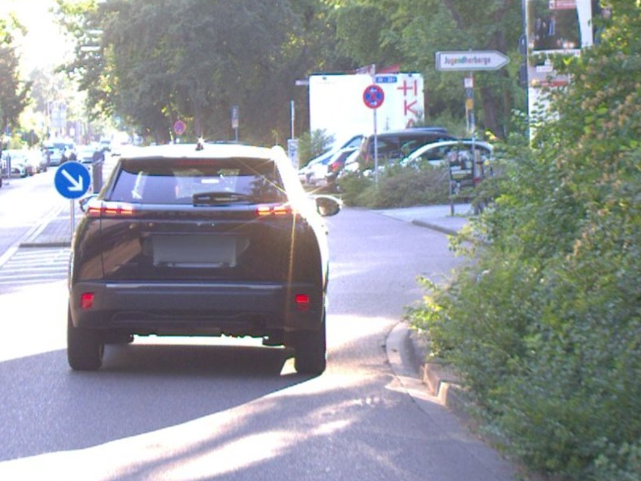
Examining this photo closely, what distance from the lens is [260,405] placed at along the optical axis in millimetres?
16401

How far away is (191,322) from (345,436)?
3158 millimetres

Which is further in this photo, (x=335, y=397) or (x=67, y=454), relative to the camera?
(x=335, y=397)

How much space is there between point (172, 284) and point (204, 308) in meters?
0.26

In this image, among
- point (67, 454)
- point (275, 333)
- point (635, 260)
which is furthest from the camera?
point (275, 333)

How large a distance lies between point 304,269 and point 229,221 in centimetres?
57

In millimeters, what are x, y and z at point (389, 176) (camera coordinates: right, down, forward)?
(1673, -1555, 67744)

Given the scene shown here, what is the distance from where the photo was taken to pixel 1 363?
18948 mm

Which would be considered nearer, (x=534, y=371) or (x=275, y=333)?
(x=534, y=371)

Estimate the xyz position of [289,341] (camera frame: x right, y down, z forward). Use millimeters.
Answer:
(-213, 673, 18499)

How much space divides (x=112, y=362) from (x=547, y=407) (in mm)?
6453

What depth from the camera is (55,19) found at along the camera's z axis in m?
58.1

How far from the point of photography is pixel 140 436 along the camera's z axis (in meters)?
14.5

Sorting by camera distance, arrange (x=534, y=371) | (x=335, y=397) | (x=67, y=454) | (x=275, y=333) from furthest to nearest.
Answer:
1. (x=275, y=333)
2. (x=335, y=397)
3. (x=534, y=371)
4. (x=67, y=454)

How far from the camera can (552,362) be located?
48.1 ft

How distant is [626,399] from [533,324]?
2.61 m

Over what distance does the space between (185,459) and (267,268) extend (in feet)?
14.4

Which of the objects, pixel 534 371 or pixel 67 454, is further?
pixel 534 371

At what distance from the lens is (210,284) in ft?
58.2

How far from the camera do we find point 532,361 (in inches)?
585

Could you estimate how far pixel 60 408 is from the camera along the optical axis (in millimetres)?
15991

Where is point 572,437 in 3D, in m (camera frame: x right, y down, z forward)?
(1.07, 0.83, 11.89)

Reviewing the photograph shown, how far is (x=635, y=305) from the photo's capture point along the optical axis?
44.4 feet
